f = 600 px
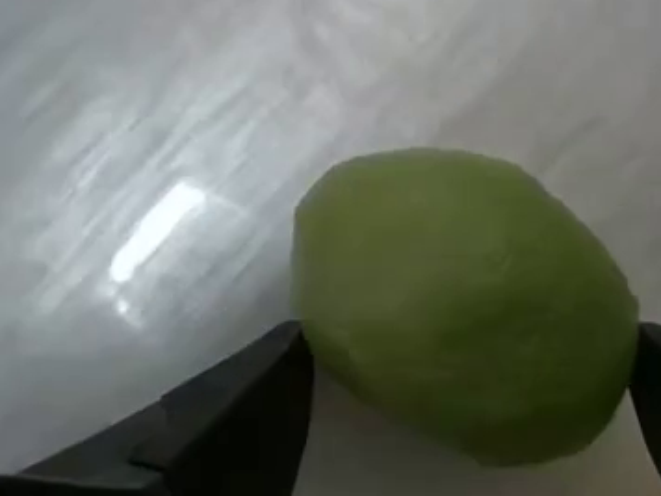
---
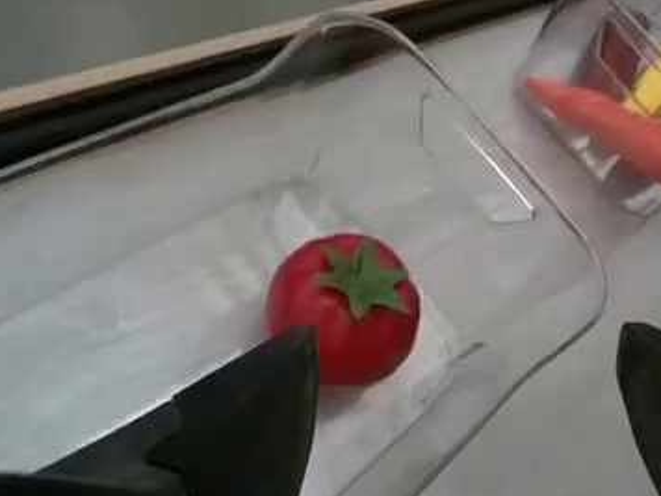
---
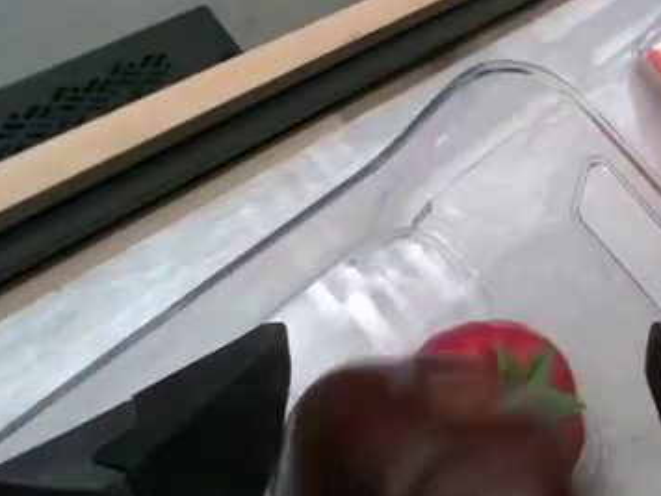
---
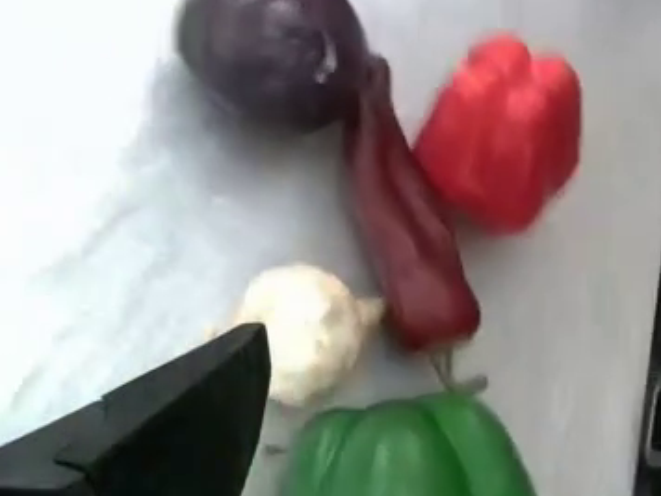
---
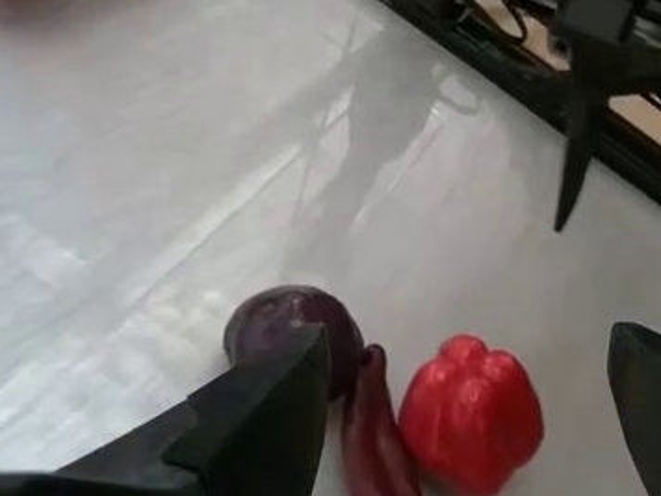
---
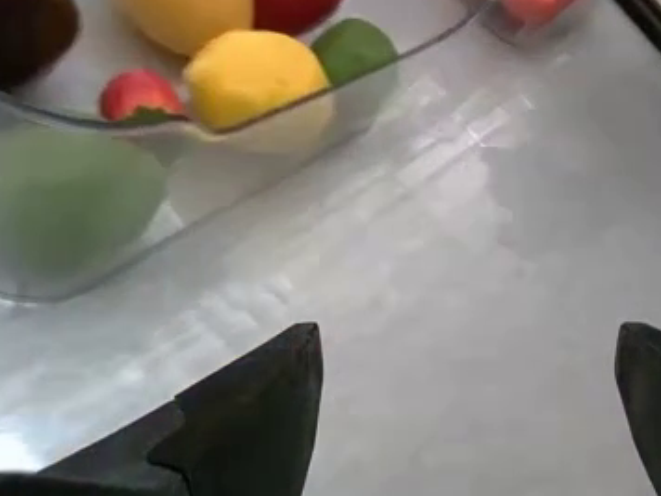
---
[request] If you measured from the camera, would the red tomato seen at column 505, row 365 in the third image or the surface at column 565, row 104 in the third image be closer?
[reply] The red tomato seen at column 505, row 365 in the third image.
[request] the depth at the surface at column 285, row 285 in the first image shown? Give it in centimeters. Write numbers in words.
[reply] Twelve centimetres.
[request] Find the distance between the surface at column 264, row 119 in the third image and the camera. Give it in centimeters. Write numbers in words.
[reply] Twenty-seven centimetres.
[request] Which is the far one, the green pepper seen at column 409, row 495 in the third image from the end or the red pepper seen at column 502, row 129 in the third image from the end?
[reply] The red pepper.
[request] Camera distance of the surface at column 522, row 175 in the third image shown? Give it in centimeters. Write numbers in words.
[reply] Thirty-one centimetres.
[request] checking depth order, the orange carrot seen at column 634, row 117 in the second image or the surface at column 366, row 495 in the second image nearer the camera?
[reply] The surface at column 366, row 495 in the second image.
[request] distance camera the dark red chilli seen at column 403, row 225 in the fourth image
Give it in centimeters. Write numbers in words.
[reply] Twenty-three centimetres.
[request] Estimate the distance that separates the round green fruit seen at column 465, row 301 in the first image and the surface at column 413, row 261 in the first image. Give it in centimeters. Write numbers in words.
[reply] One centimetre.
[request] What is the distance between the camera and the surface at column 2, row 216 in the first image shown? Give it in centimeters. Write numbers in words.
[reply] Eleven centimetres.
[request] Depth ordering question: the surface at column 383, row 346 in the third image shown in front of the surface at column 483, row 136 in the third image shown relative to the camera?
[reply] Yep.
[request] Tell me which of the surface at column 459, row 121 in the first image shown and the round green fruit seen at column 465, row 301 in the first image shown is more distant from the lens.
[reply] The surface at column 459, row 121 in the first image shown.
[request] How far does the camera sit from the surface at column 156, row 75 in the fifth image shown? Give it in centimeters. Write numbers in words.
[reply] Forty-four centimetres.
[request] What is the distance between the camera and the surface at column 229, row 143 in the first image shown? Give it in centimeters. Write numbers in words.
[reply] Twelve centimetres.
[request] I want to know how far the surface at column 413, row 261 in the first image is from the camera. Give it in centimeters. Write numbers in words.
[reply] Eight centimetres.
